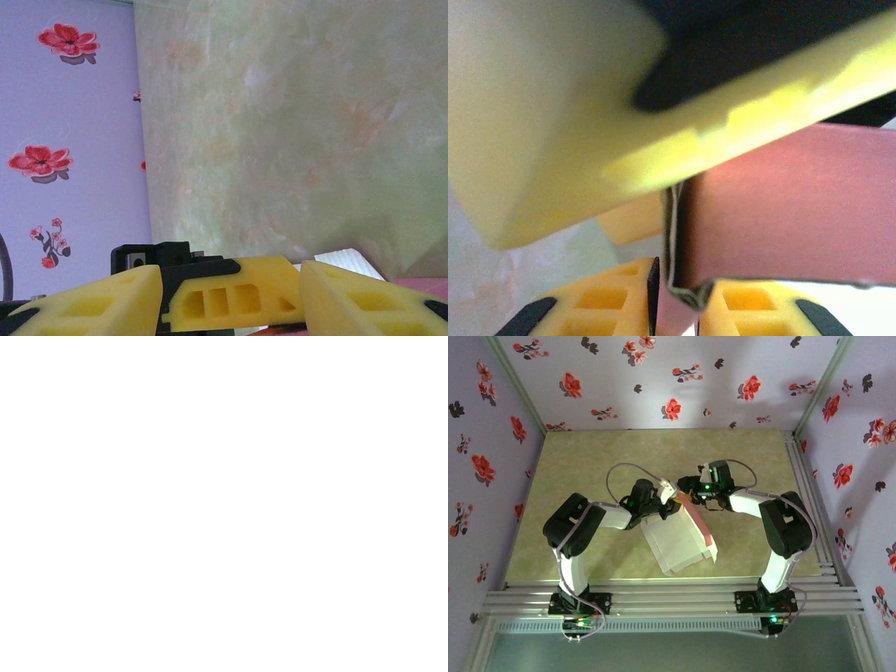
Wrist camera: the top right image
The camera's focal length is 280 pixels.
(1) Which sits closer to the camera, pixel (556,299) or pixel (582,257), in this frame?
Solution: Pixel (556,299).
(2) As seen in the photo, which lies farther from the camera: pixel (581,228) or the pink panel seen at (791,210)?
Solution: Pixel (581,228).
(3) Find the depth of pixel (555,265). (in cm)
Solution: 15.0 cm.
